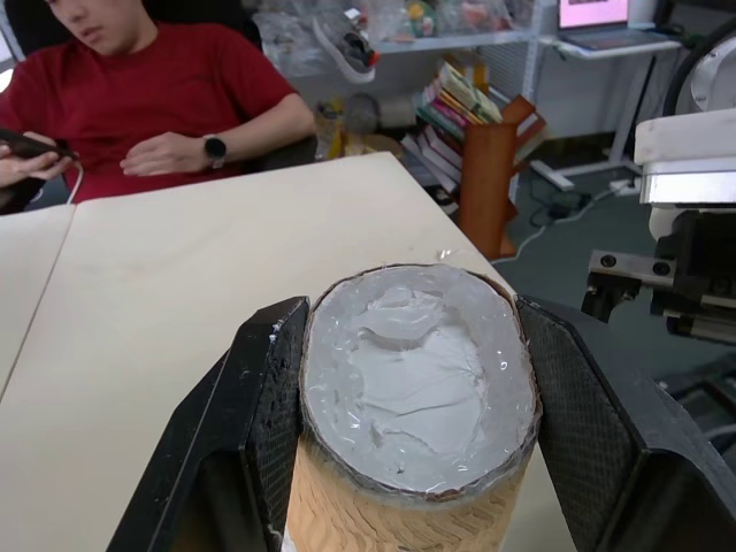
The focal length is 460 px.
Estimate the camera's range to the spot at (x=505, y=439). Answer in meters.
0.080

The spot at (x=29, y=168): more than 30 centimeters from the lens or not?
yep

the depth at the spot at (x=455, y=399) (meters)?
0.087

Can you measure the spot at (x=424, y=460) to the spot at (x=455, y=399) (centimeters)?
1.4

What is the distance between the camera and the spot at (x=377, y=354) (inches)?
3.8

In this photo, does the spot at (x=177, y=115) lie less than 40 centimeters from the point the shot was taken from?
nope

